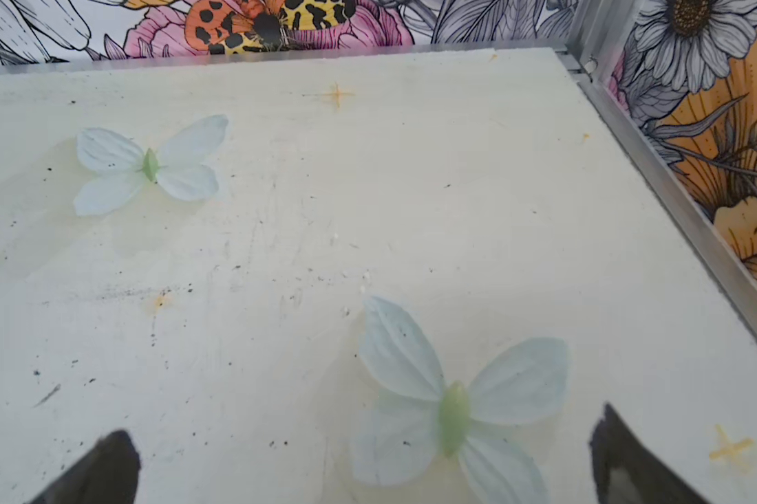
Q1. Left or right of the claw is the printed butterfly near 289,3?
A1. Left.

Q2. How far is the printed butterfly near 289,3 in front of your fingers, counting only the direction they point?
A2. 15 in.

